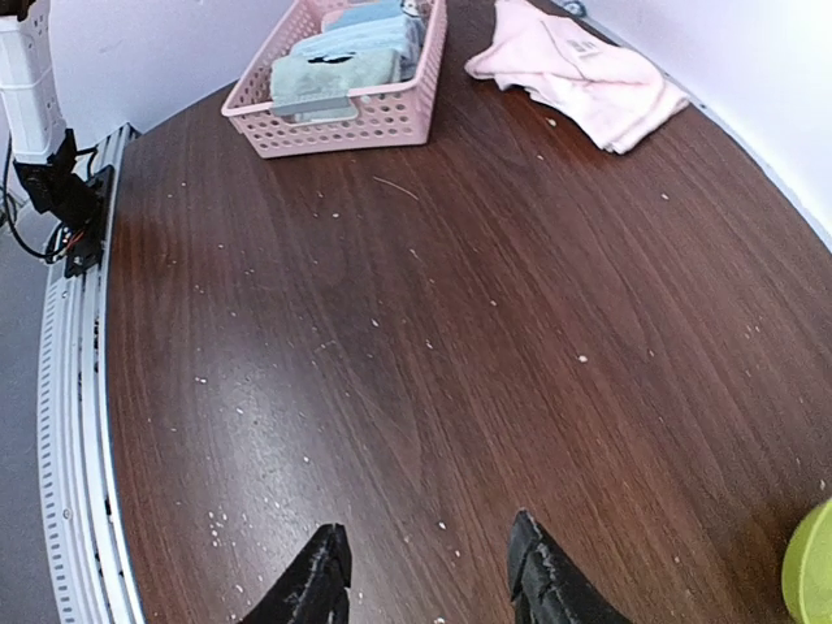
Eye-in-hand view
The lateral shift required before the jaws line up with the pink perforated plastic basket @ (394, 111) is 2.9cm to the left.
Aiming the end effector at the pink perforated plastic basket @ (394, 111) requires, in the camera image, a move up.
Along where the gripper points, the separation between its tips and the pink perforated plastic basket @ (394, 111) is 35.7cm.
